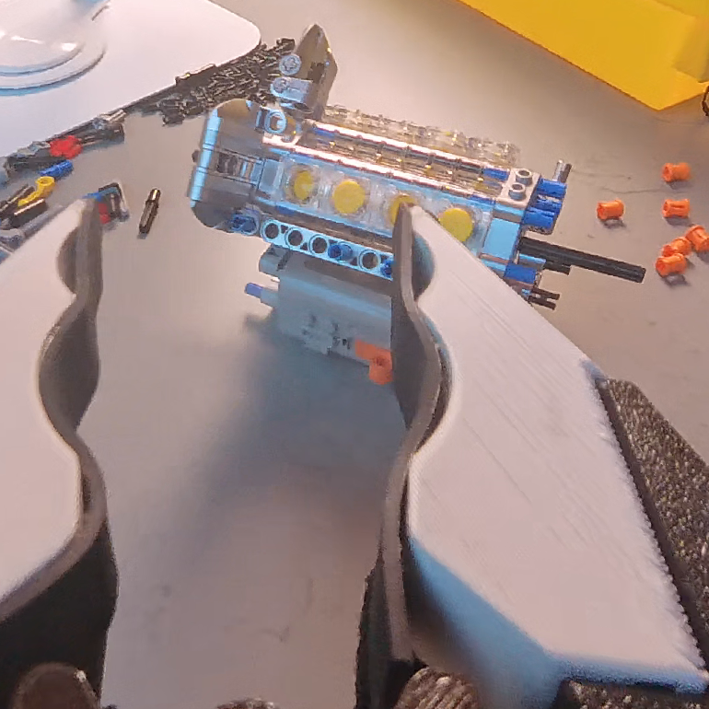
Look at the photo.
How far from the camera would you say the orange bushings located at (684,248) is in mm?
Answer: The orange bushings located at (684,248) sits about 300 mm away.
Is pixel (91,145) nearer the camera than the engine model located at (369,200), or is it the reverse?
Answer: That's the engine model located at (369,200).
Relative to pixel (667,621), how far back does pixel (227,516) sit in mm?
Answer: Close to 150 mm.
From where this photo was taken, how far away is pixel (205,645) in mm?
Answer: Approximately 198 mm.
